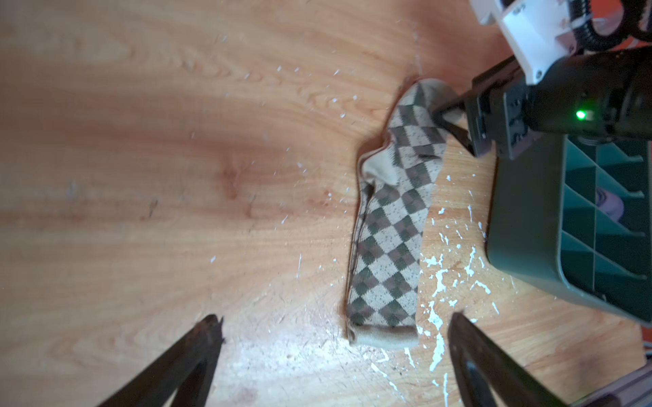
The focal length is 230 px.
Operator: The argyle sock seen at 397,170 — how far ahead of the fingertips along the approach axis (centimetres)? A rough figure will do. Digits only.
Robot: 19
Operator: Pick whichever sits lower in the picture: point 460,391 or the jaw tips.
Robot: point 460,391
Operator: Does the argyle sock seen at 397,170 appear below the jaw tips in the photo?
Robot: no
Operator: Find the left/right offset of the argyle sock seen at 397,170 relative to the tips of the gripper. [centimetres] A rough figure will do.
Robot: right 8
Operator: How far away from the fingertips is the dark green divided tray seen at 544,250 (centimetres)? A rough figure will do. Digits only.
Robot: 28
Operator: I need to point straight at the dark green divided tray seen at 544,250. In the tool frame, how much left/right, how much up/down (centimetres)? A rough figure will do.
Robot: right 23, then down 7
